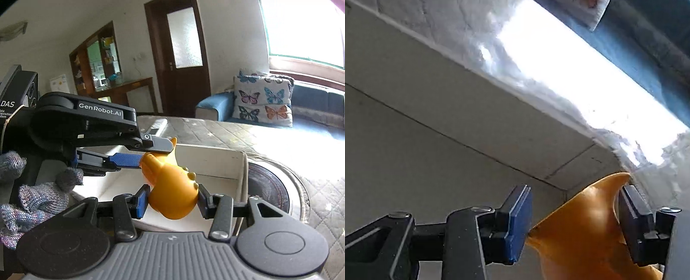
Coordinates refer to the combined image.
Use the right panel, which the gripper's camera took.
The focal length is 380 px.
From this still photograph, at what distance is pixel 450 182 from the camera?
0.903ft

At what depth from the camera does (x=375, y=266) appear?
0.07 m

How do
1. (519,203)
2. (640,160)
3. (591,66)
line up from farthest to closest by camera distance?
1. (591,66)
2. (640,160)
3. (519,203)

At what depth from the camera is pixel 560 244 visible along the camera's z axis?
138 mm

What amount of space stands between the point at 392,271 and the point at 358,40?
0.639ft

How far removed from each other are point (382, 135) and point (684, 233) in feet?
0.73

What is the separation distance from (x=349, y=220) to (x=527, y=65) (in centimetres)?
28.7

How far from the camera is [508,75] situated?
40.2 centimetres

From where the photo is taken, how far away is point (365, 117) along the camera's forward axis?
0.840 feet

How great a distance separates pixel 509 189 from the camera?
1.009ft

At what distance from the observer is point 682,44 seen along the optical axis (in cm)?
181.5

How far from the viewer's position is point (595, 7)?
1.47 m

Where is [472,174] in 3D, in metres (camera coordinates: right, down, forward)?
(-0.035, 0.028, 0.291)

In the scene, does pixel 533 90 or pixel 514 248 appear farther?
pixel 533 90

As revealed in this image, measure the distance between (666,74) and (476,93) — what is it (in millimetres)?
1807

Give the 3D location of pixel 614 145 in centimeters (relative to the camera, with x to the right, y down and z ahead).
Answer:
(12.0, 0.7, 45.7)

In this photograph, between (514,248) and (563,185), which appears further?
(563,185)
